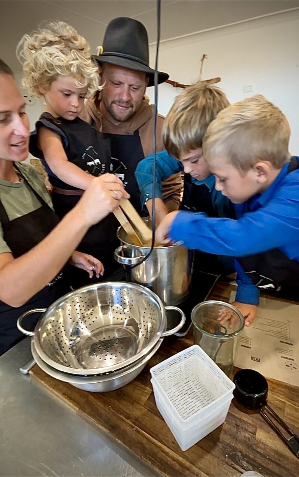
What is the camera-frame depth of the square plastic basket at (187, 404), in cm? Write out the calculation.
Opposite edges: (171, 356), (215, 429)
Physical size across the view ≈ 13.7 cm
Size in pixels = sqrt((215 - 171)^2 + (429 - 356)^2) = 85 px
Focal length ≈ 280 px
Depth = focal length * physical size / size in pixels = 280 * 13.7 / 85 = 45.1 cm
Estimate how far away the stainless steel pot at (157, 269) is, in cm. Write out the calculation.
Opposite edges: (114, 255), (191, 279)
Physical size across the view ≈ 19.4 cm
Size in pixels = sqrt((191 - 114)^2 + (279 - 255)^2) = 81 px
Depth = focal length * physical size / size in pixels = 280 * 19.4 / 81 = 67.1 cm
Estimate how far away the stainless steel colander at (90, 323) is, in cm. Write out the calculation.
Opposite edges: (49, 366), (178, 308)
Physical size across the view ≈ 31.3 cm
Size in pixels = sqrt((178 - 49)^2 + (366 - 308)^2) = 141 px
Depth = focal length * physical size / size in pixels = 280 * 31.3 / 141 = 62.2 cm
